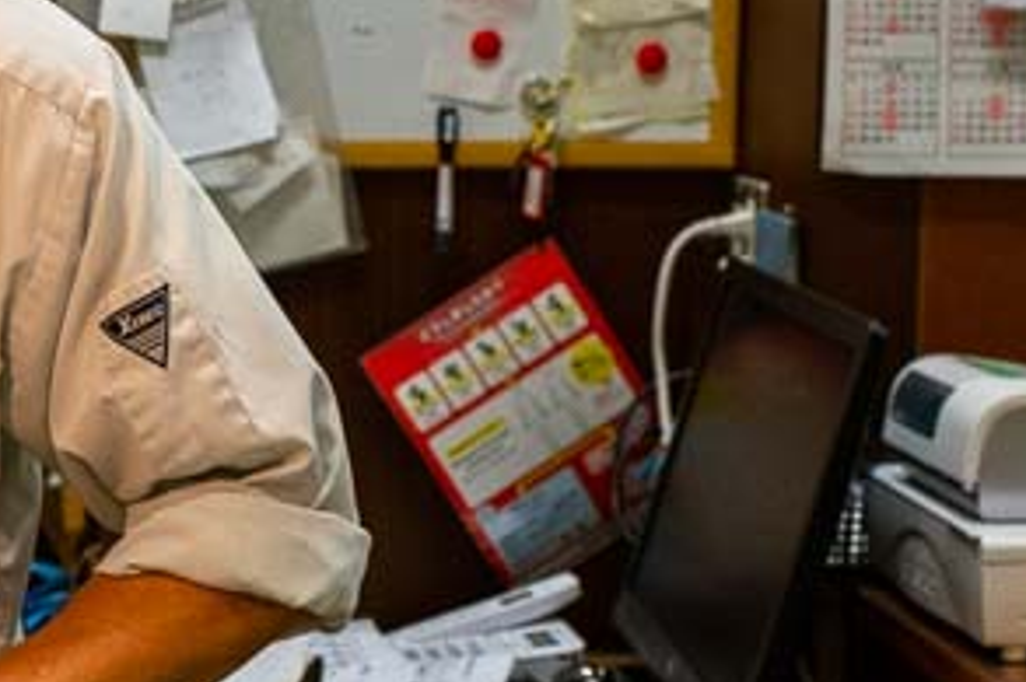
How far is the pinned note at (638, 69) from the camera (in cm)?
309.6
